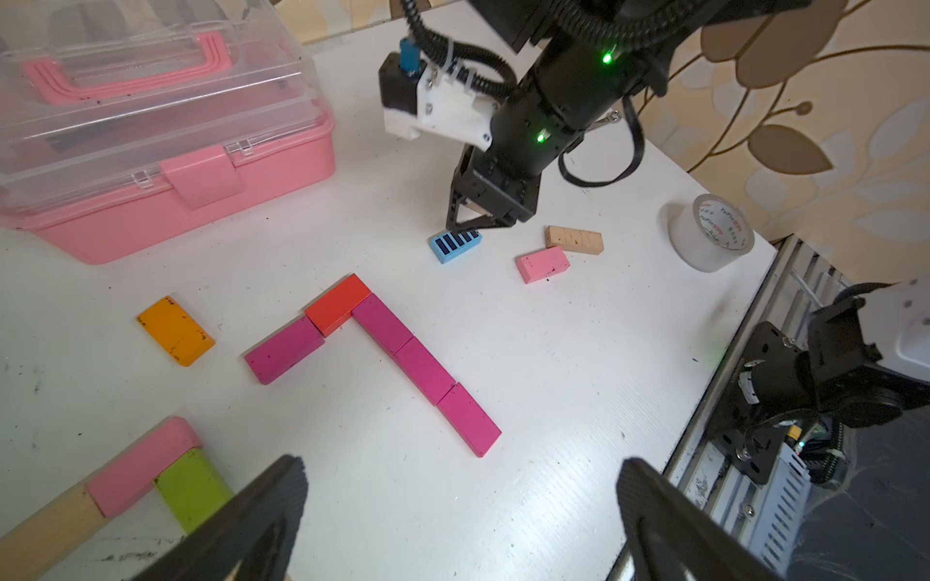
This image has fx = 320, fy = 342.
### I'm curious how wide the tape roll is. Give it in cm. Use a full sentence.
The width of the tape roll is 10.6 centimetres.

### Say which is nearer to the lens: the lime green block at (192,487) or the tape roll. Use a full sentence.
Looking at the lime green block at (192,487) and the tape roll, the camera sits closer to the lime green block.

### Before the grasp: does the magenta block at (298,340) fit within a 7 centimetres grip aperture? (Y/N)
Y

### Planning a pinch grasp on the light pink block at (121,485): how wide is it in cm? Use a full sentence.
The light pink block at (121,485) is approximately 2.8 centimetres in width.

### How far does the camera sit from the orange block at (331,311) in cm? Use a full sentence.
Along the camera's viewing axis, the orange block at (331,311) is 31.2 centimetres out.

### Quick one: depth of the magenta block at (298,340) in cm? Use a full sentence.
The magenta block at (298,340) has a depth from the camera of 29.6 centimetres.

